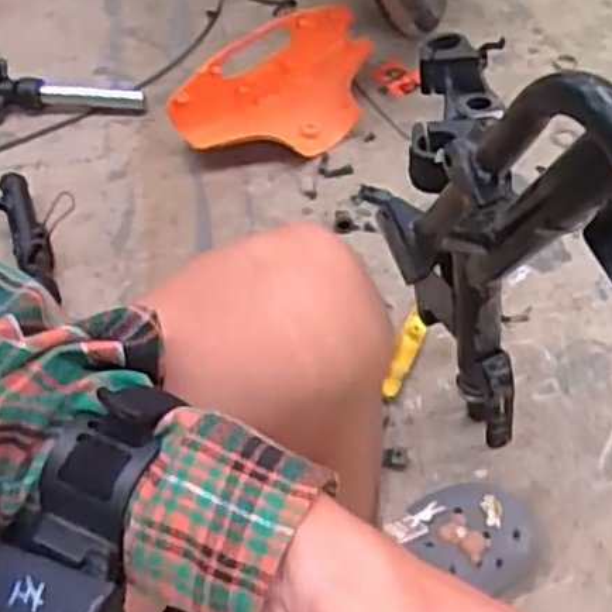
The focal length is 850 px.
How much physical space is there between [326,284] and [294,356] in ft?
0.13

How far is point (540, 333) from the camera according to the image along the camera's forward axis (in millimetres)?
918

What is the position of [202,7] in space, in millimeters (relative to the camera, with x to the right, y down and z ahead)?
(-144, -416, 1209)

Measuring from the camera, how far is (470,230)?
63.8 centimetres

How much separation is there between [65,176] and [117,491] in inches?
33.48

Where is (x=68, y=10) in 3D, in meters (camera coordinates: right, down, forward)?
(-0.340, -0.422, 1.243)

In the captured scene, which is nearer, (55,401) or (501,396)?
(55,401)

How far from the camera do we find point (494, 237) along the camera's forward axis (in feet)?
2.07

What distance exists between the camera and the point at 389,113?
3.614 feet

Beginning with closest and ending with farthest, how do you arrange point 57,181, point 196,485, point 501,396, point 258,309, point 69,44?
point 196,485
point 258,309
point 501,396
point 57,181
point 69,44

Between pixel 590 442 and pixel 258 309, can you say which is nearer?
pixel 258 309

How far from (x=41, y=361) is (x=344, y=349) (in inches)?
5.25

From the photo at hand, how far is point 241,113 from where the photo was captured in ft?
3.61

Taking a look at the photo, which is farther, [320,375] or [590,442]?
[590,442]

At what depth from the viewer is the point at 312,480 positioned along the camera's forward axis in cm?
30.4

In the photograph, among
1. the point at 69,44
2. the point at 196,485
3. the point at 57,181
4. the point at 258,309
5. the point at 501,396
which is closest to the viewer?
the point at 196,485

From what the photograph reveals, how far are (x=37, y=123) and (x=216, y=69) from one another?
10.25 inches

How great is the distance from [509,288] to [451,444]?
0.20 meters

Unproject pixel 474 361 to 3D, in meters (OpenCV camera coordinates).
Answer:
(0.154, 0.051, 0.776)

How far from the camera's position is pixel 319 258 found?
0.40 meters

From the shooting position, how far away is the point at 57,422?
0.32 m

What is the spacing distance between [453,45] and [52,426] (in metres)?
0.46

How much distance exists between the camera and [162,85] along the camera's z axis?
1.14 meters
